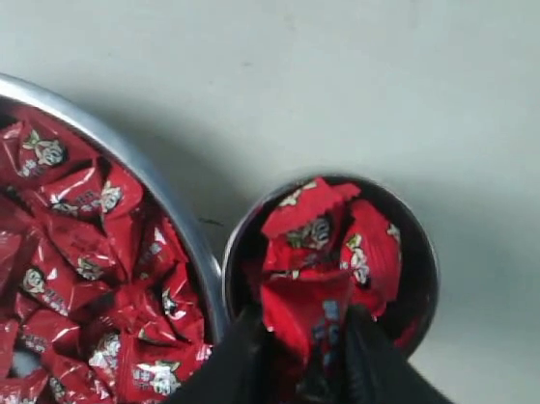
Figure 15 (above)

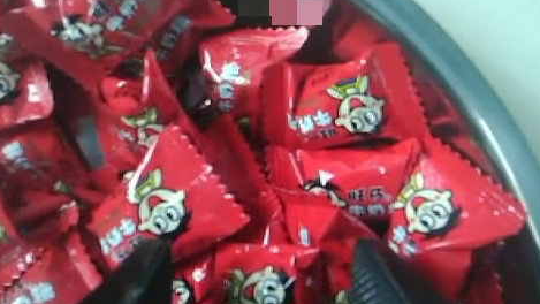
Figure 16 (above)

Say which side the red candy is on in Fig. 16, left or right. Right
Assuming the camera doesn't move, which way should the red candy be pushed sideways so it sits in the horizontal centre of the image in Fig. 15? Right
